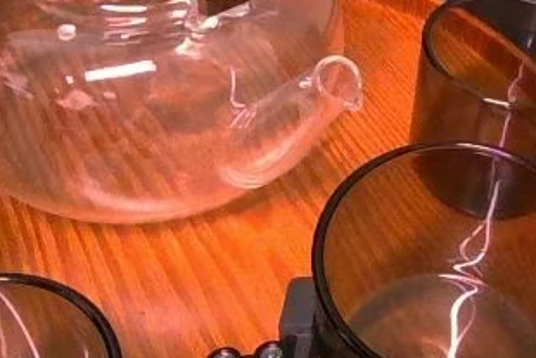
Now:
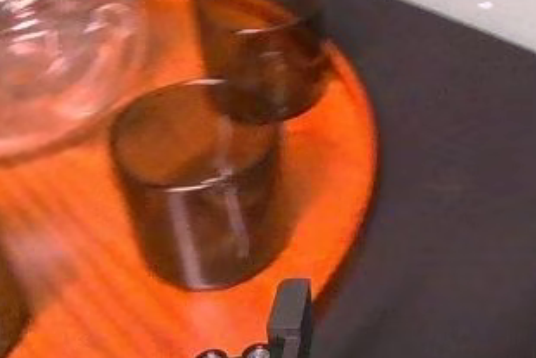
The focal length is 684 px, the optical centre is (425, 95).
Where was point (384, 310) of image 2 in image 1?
out of view
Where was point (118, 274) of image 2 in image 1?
out of view
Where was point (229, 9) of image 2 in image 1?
[460, 46]
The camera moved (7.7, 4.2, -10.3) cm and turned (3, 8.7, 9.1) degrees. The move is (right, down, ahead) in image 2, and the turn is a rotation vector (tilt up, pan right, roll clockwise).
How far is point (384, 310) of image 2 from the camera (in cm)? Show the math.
In image 1: out of view, so can't triangulate
Estimated depth ~ 27.8 cm
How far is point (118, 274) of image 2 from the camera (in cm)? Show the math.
In image 1: out of view, so can't triangulate
Estimated depth ~ 27.8 cm
